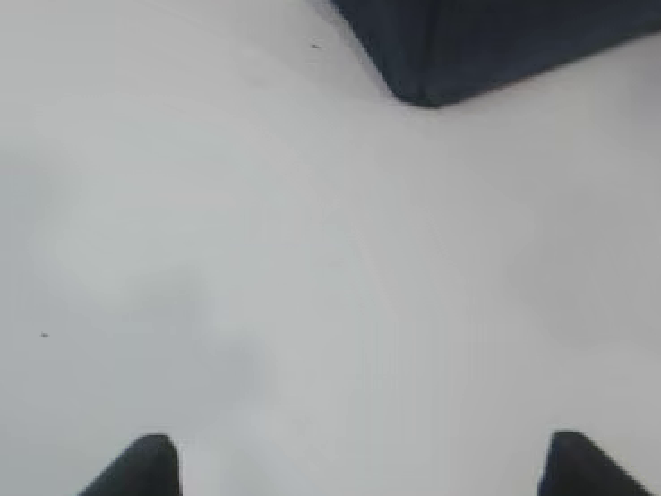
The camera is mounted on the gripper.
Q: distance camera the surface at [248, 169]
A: 16.2 inches.
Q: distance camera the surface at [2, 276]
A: 14.8 inches.
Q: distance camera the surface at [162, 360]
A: 14.2 inches.
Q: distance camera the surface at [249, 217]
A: 15.7 inches.
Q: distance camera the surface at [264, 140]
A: 16.6 inches.
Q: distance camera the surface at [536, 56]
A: 16.7 inches.
